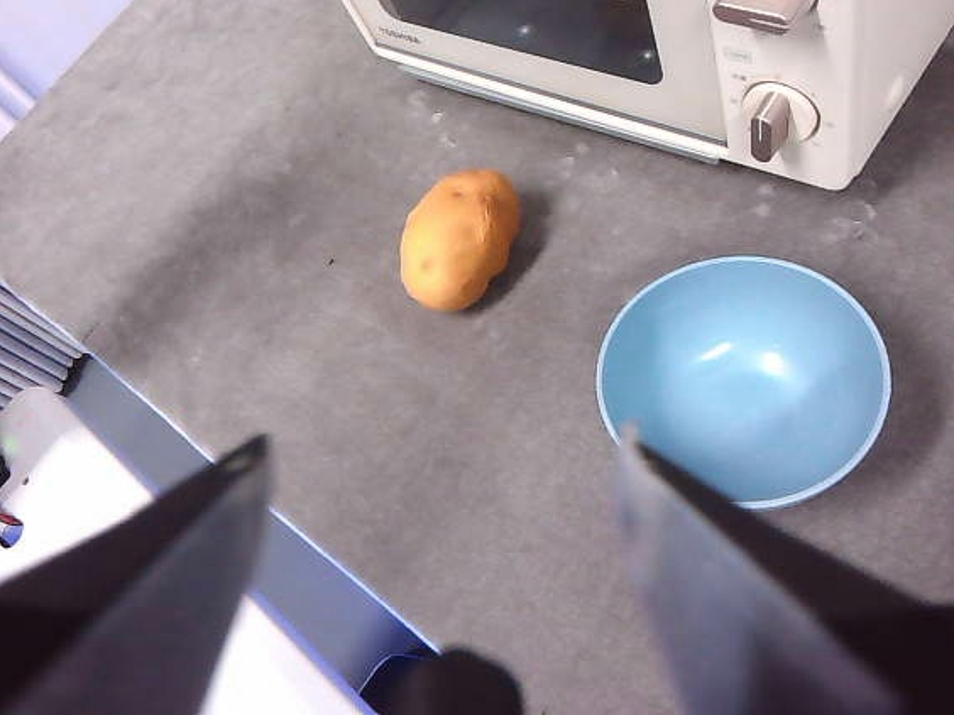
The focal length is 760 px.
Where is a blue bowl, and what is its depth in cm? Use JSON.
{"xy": [745, 364], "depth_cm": 38.9}
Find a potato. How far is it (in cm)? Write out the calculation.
Pixel: (462, 225)
Edges: (433, 308), (482, 170)
Size in the image = √((482 - 433)² + (308 - 170)²) = 146 px
Real size ≈ 8.9 cm
Depth = focal length × real size / size in the image = 760 × 8.9 / 146 = 46.3 cm
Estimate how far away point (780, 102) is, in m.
0.354
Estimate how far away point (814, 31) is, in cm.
31.3
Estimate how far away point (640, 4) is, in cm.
37.6
